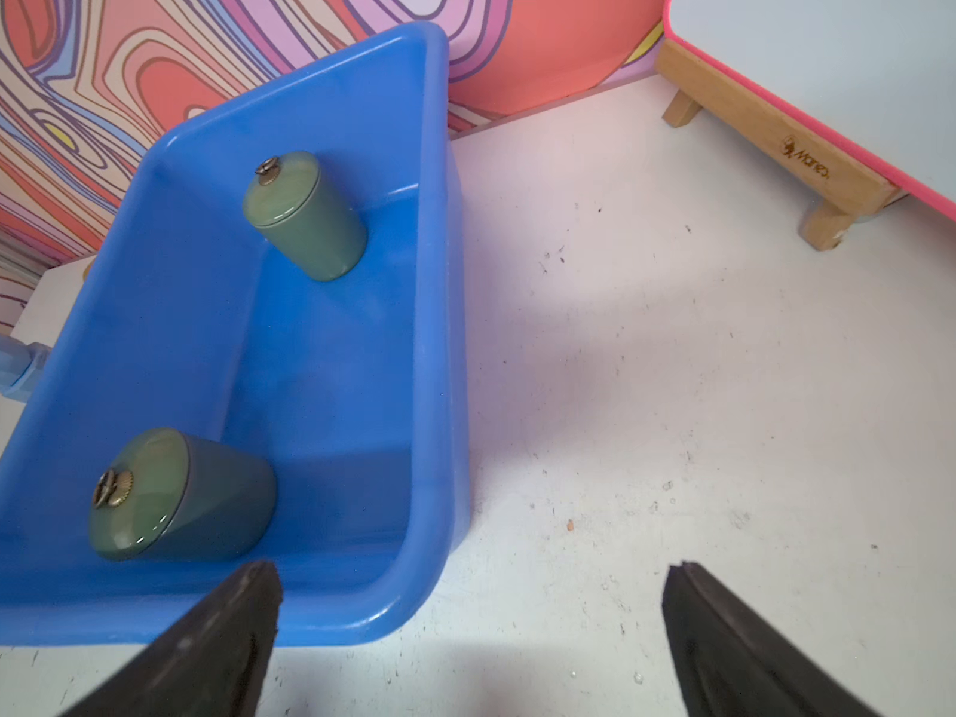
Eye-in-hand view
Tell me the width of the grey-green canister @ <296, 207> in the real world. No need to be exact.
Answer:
Approx. 7 centimeters.
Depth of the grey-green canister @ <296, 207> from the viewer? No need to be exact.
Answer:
Approx. 35 centimeters.
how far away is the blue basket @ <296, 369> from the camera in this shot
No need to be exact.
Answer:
Approx. 38 centimeters.
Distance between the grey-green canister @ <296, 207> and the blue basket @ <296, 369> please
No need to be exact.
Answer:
Approx. 14 centimeters.
